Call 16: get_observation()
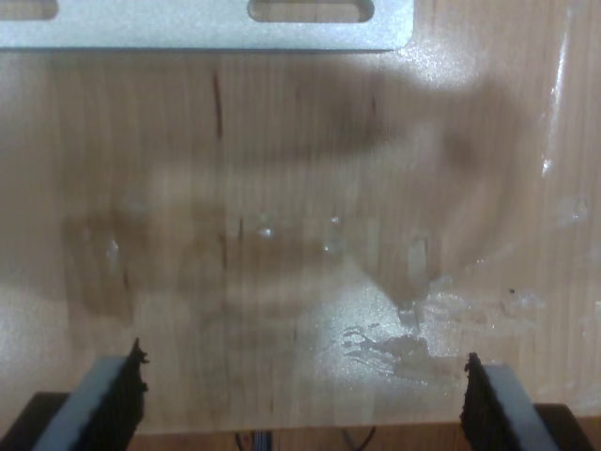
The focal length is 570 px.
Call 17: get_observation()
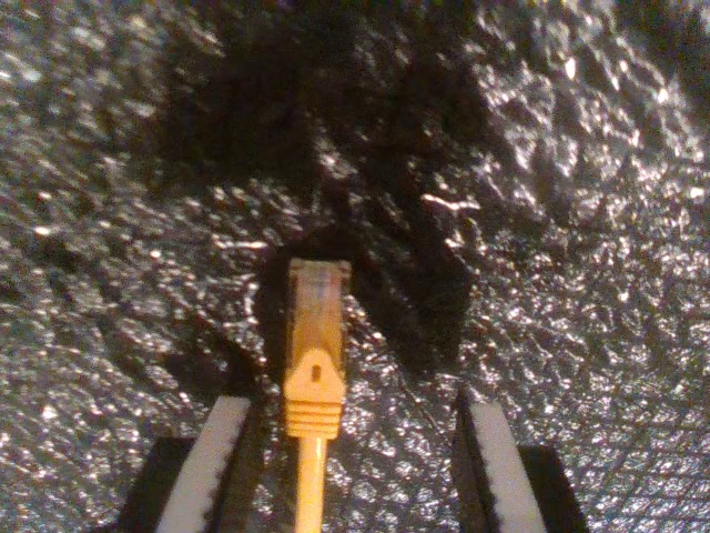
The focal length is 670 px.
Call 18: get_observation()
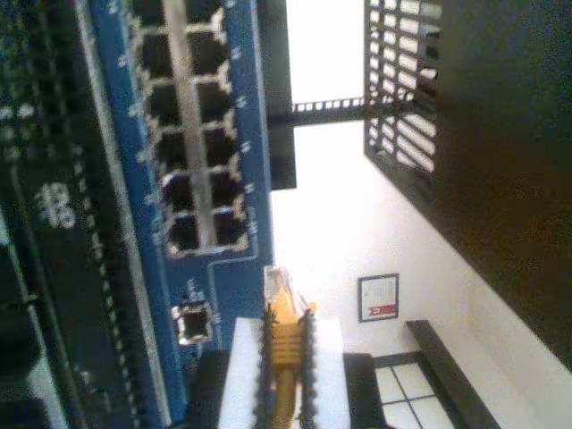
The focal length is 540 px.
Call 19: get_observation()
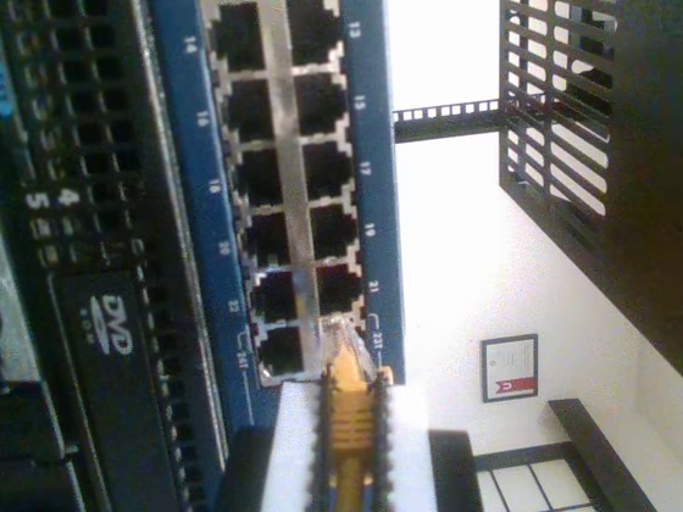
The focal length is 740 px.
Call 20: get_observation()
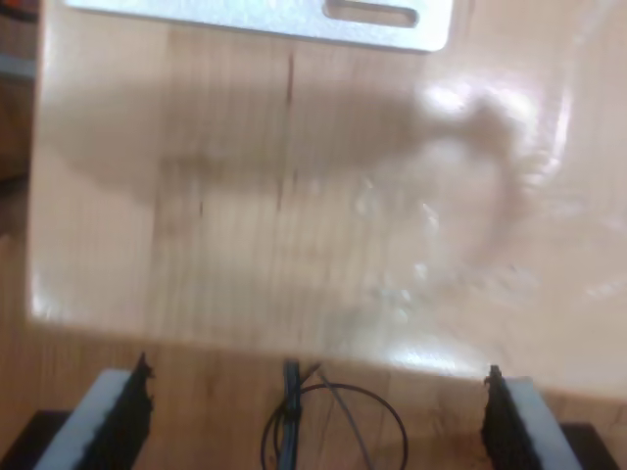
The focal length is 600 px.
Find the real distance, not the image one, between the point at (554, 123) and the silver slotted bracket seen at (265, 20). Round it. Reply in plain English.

The segment joining the point at (554, 123) and the silver slotted bracket seen at (265, 20) has a length of 10 centimetres.

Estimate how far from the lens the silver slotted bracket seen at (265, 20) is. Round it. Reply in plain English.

The silver slotted bracket seen at (265, 20) has a depth from the camera of 19 centimetres.

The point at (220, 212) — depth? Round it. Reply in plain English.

Judging by eye, the point at (220, 212) is 21 centimetres from the camera.

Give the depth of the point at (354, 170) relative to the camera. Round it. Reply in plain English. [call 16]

The point at (354, 170) sits 16 centimetres from the camera.

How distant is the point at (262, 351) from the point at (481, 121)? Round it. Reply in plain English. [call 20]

Straight-line distance, the point at (481, 121) to the point at (262, 351): 11 centimetres.

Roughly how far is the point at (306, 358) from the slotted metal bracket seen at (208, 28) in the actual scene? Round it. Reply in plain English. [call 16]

The vector from the point at (306, 358) to the slotted metal bracket seen at (208, 28) has a length of 9 centimetres.

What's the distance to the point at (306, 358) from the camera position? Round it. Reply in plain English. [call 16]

Measured from the camera, the point at (306, 358) is 17 centimetres away.

